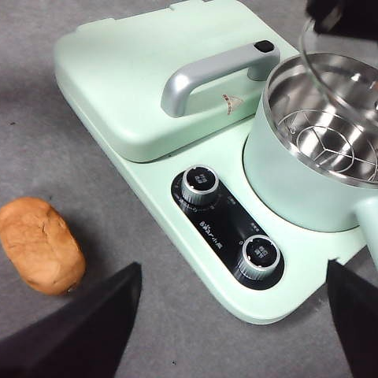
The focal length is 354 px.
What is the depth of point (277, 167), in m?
0.303
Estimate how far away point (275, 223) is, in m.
0.338
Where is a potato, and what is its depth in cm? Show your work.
Pixel: (39, 243)
Edges: (13, 200), (68, 292)
Apparent span = √((68 - 13)² + (292 - 200)²) = 107 px
Physical span ≈ 9.3 cm
Distance from the camera = focal length × physical span / apparent span = 354 × 9.3 / 107 = 30.8 cm
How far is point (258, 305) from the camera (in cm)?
29.0
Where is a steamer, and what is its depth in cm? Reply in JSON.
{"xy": [305, 184], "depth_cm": 29.2}
